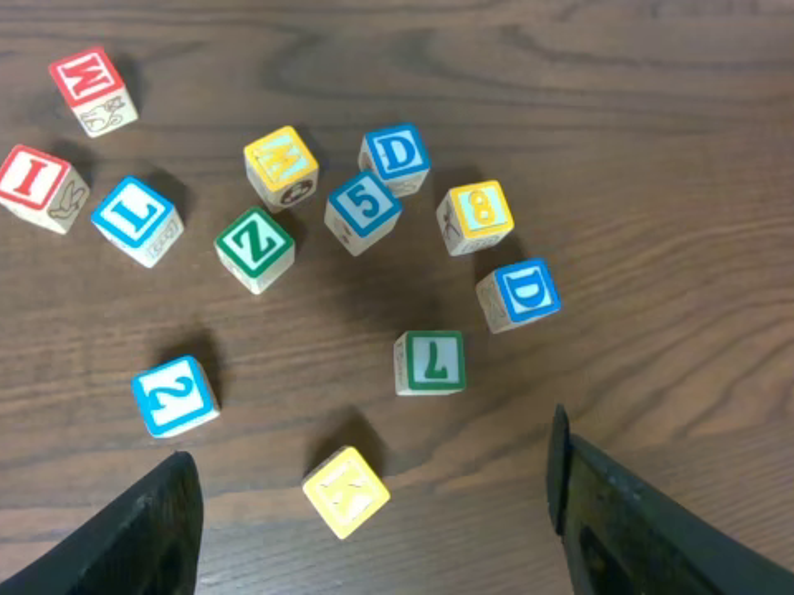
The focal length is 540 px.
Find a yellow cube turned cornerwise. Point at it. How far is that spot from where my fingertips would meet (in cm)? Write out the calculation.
Where the fingertips would meet: at (362, 492), depth ≈ 9.5 cm
Yellow cube turned cornerwise: at (343, 493), depth ≈ 24.8 cm
Forward = object depth − fingertip depth = 24.8 − 9.5 = 15.3 cm
Right of the fingertips ≈ -0.9 cm
Down from the fingertips ≈ 5.7 cm
Straight-line distance = √(forward² + right² + down²) = √(15.3² + (-0.9)² + 5.7²) = 16.4 cm
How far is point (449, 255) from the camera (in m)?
0.32
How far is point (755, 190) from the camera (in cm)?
36.8
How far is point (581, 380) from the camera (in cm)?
31.2
